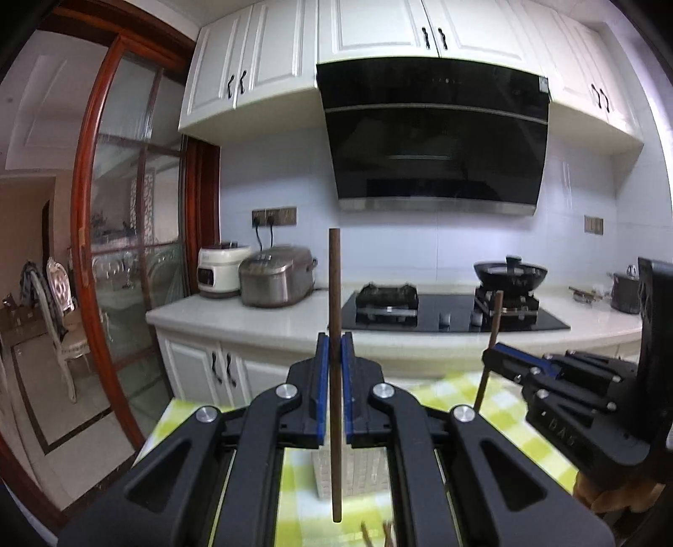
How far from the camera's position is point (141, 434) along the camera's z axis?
0.838 meters

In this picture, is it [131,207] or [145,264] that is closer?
[131,207]

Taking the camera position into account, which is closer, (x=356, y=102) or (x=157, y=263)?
(x=356, y=102)

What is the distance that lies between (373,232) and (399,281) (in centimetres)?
25.8

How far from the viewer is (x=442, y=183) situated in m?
0.935

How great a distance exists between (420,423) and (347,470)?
0.948ft

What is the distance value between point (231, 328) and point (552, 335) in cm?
98.7

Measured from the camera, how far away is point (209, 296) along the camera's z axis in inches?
43.32

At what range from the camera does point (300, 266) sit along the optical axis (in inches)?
39.53

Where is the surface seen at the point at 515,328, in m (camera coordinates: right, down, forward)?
(0.541, 0.154, 0.634)

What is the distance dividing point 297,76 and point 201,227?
977 mm

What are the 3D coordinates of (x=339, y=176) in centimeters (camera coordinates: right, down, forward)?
(1.6, -41.4, 101.1)

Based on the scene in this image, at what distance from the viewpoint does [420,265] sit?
1.156 m

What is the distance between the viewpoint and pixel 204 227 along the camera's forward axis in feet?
4.404

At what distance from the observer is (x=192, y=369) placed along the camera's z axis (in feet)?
2.843

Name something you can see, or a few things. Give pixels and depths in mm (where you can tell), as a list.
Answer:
- black range hood (437,139): 820 mm
- red-framed glass door (125,261)
- white perforated plastic basket (324,475): 260 mm
- black gas hob (454,311)
- chair (60,282)
- wok (510,274): 704 mm

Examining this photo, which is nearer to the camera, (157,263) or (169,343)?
(169,343)

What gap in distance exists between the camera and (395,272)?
1.191 m
